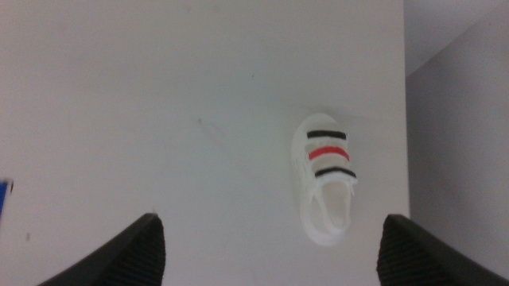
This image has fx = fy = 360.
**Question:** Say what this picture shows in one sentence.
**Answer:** A small white slipper with black and red stripes lies on a pale surface, with dark gripper fingers at the bottom of the view.

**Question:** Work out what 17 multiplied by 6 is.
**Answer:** It is 102.

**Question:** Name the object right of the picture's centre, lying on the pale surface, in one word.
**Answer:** Slipper

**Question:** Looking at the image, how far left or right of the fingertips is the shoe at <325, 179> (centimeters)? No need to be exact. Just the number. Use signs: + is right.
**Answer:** 7

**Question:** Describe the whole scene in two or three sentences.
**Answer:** A mostly bare, pale grey surface fills most of the view, with a small white slide-style slipper striped in black and red to the right of the middle. Two dark gripper fingers reach in from the bottom, and part of a blue object shows at the left edge. Faint light reflections dot the surface, and a darker grey area lies beyond its right edge.

